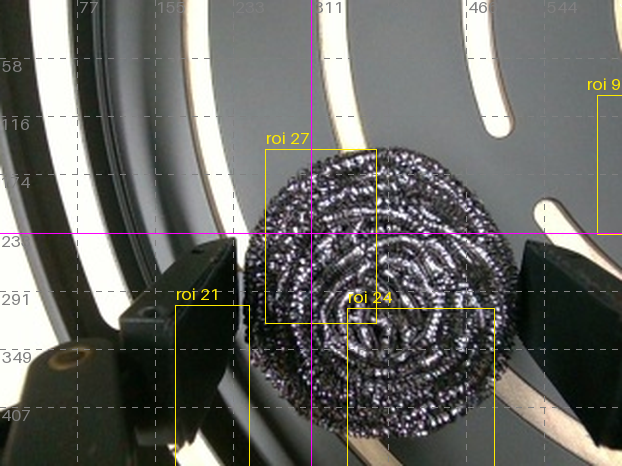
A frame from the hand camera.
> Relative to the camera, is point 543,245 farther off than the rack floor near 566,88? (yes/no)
No.
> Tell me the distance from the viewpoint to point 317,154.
12.2cm.
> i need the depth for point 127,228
12.7cm.
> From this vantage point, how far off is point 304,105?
12.3cm.
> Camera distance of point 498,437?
11.7cm.
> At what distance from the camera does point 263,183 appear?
12.5cm.
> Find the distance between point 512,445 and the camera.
11.6cm.
